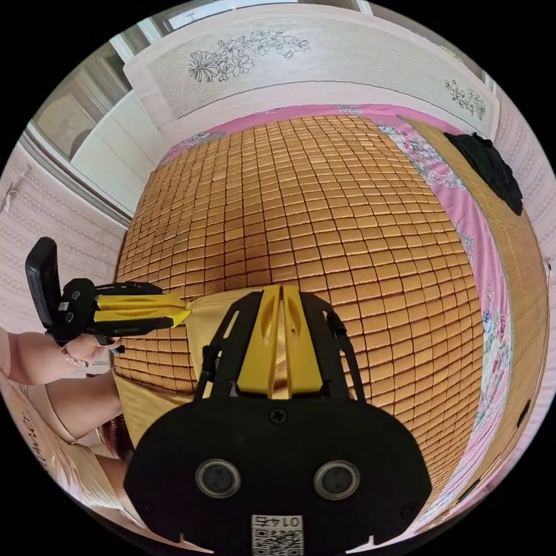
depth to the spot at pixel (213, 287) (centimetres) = 24.3
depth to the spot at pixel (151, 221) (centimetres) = 33.3
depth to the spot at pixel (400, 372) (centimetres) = 16.4
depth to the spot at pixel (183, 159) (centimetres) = 39.1
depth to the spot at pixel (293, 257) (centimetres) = 23.4
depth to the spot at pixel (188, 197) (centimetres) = 32.0
